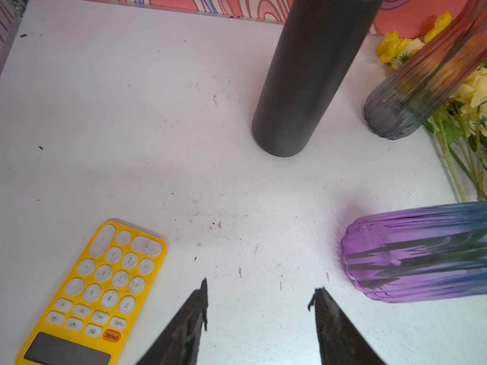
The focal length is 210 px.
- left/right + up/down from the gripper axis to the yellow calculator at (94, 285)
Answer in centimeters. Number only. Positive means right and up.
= [-17.9, -10.7]
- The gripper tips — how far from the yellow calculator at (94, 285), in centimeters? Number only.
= 22.9
